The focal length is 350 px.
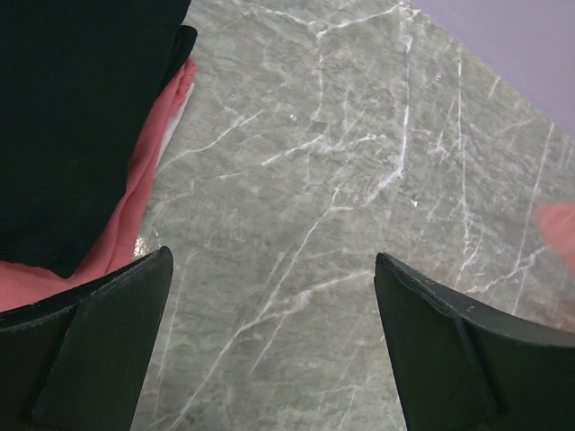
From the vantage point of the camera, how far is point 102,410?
95mm

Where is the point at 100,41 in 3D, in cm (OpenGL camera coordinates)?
(-10.7, 10.1, -19.9)

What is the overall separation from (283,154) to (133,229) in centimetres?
16.8

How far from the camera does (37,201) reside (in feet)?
0.537

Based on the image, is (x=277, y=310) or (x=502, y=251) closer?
(x=277, y=310)

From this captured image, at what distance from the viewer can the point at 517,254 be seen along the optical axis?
0.487 metres

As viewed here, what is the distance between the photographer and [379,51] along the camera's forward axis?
439 millimetres

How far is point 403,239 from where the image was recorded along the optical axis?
397 millimetres

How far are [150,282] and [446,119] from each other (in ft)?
1.526

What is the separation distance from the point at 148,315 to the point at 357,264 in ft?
0.871

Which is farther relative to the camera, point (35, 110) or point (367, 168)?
point (367, 168)

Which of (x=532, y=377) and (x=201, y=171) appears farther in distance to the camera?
(x=201, y=171)

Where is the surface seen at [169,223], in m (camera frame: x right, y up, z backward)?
(-0.095, -0.004, -0.285)

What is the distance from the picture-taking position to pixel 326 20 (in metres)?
0.409

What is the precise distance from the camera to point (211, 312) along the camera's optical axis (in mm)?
287

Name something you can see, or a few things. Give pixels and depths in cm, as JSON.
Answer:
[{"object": "folded pink t-shirt", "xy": [135, 206], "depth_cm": 23.3}, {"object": "folded black t-shirt", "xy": [72, 108], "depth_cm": 17.9}]

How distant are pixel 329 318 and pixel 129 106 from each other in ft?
0.810

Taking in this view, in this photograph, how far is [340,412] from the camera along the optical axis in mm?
321
